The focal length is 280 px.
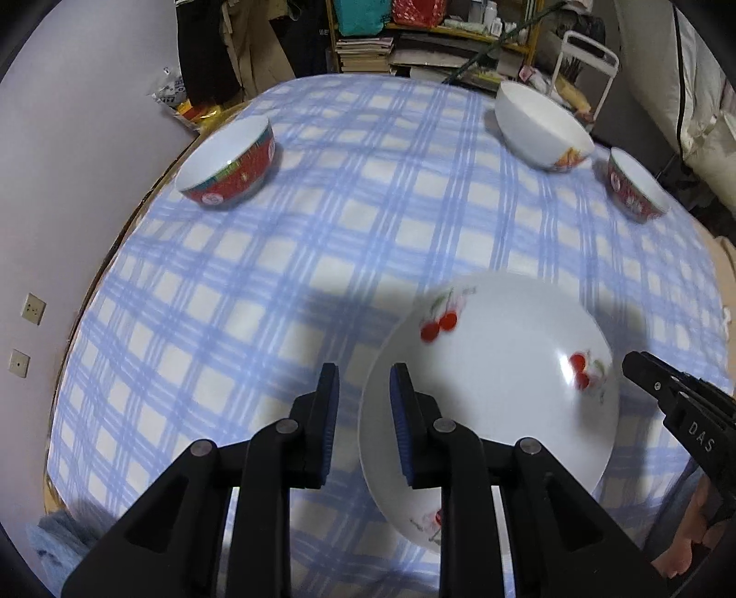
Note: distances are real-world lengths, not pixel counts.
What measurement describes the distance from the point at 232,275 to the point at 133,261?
157 millimetres

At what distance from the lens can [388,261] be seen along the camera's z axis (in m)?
0.217

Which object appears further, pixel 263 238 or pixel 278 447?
pixel 263 238

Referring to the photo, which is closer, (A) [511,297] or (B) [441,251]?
(A) [511,297]

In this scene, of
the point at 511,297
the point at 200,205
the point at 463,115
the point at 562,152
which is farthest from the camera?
the point at 463,115

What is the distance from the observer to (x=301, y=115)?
312mm

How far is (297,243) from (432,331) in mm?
127

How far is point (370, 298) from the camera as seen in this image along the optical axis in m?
0.206

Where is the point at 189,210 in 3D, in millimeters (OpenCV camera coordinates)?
(-194, -99, 261)

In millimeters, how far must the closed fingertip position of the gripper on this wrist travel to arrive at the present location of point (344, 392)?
60

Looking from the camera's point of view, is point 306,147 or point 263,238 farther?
point 306,147

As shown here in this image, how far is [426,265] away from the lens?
8.37 inches

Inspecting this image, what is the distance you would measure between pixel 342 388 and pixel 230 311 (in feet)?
0.344

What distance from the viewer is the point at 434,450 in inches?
2.72

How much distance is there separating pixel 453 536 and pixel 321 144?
1.069ft

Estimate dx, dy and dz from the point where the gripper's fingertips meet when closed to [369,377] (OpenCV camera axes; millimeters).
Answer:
(3, 7, 17)

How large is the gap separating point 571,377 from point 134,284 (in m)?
0.408

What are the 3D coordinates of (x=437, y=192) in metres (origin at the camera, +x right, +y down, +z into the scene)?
(0.066, -0.096, 0.238)

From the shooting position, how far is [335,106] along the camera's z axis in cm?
32.0

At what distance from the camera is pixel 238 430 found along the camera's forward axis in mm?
169

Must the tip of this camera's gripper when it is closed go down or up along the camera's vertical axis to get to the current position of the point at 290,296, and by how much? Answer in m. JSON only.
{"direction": "up", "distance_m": 0.037}

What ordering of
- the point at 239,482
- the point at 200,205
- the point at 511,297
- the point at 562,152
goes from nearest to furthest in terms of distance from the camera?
the point at 239,482 → the point at 511,297 → the point at 562,152 → the point at 200,205

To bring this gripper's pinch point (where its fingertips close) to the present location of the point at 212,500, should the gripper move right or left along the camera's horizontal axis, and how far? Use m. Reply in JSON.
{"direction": "left", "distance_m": 0.037}

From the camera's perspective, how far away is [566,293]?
0.164 meters

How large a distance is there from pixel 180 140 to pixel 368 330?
121.7cm

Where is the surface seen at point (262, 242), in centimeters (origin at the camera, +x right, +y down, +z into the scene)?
(-8.5, -4.8, 22.6)

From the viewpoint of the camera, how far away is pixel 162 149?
2.594 feet
